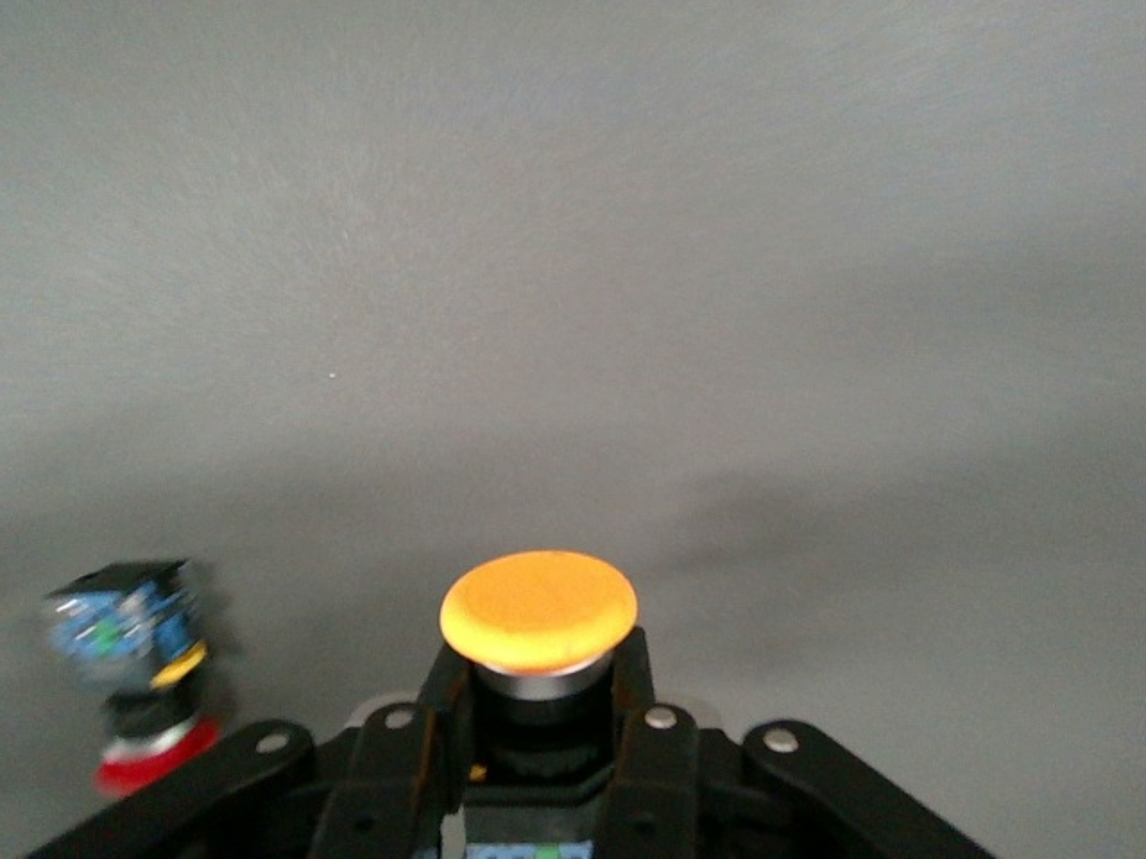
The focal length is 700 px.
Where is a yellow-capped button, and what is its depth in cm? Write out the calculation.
Pixel: (527, 612)
Endpoints: (441, 612), (636, 612)
Span in pixels = 636 - 441 = 195 px
Real span ≈ 4.0 cm
Distance = focal length · real span / span in pixels = 700 · 4.0 / 195 = 14.4 cm
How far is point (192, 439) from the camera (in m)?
0.253
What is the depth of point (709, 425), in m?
0.235
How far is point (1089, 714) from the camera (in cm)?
25.2
